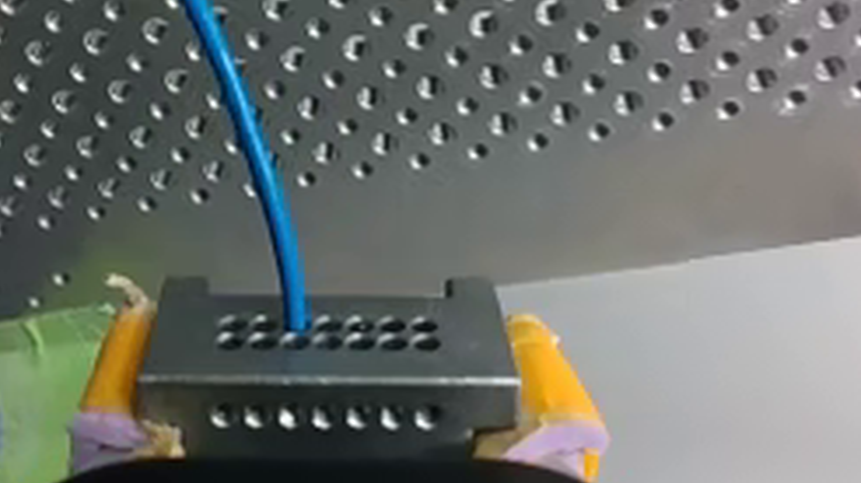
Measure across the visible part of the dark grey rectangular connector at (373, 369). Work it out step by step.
Actual span ~ 3.9 cm
Edges: (145, 369), (512, 369)
Span in pixels = 512 - 145 = 367 px
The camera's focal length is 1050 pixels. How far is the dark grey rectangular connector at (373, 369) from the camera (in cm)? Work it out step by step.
Depth = focal length * actual span / span in pixels = 1050 * 3.9 / 367 = 11.2 cm
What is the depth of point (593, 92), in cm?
33.9
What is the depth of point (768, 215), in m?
0.371
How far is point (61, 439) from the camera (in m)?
0.434
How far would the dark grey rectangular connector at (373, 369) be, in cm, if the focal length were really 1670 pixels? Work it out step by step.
Depth = focal length * actual span / span in pixels = 1670 * 3.9 / 367 = 17.7 cm
